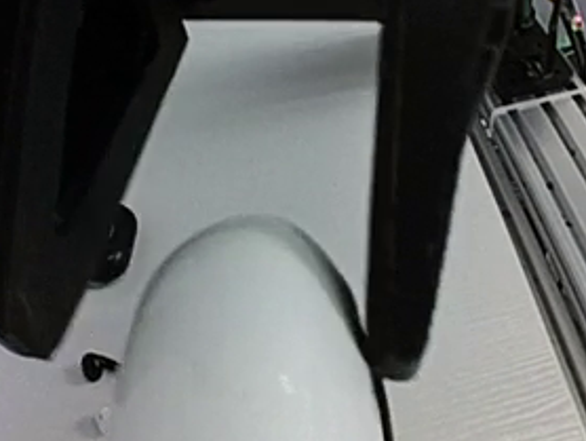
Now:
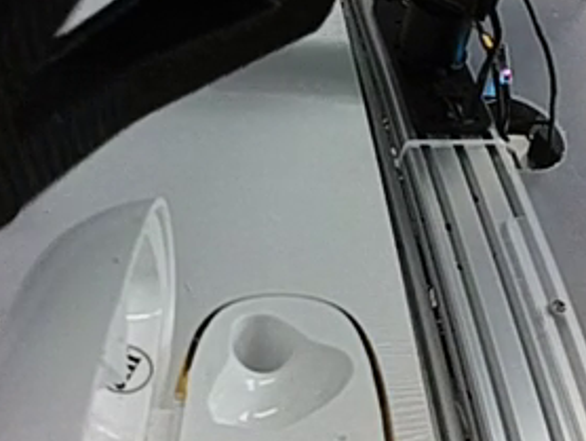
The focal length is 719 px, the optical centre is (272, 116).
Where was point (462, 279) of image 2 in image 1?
[573, 235]
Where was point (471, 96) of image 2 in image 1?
[546, 50]
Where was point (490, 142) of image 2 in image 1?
[575, 92]
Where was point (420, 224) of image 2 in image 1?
[522, 189]
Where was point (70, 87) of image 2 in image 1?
moved
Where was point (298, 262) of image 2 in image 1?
hidden
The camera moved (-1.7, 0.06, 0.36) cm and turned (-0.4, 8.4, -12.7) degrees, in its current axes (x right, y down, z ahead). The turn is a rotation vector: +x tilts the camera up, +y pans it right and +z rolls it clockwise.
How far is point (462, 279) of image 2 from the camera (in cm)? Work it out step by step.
Same point in image 1: (573, 235)
Lens distortion: too large to triangulate
Estimated depth ≈ 48.1 cm
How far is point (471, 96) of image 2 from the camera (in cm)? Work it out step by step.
Same point in image 1: (546, 50)
Lens distortion: too large to triangulate
Estimated depth ≈ 62.3 cm
